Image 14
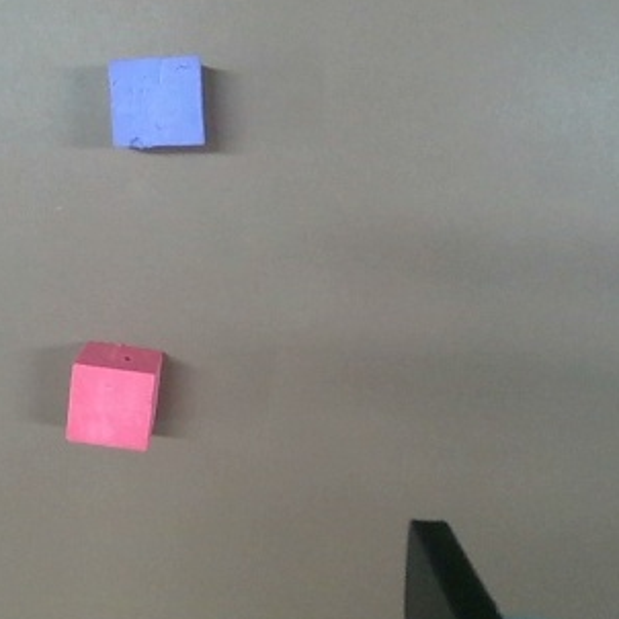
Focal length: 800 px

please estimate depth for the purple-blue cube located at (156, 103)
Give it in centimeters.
53.7 centimetres.
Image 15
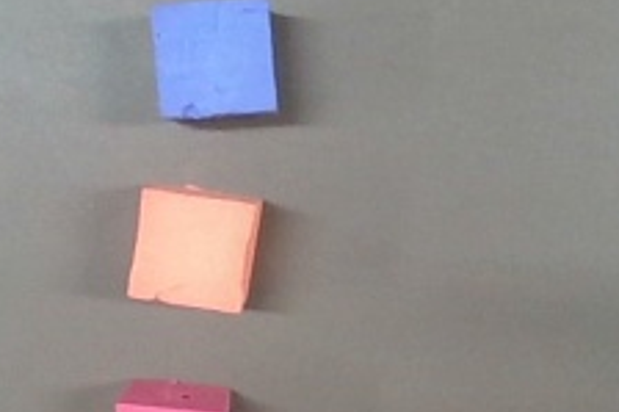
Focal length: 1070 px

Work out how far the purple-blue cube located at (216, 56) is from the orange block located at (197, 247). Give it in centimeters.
10.0 centimetres.
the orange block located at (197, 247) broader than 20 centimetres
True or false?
False.
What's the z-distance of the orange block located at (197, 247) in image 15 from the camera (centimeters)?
57.4 centimetres.
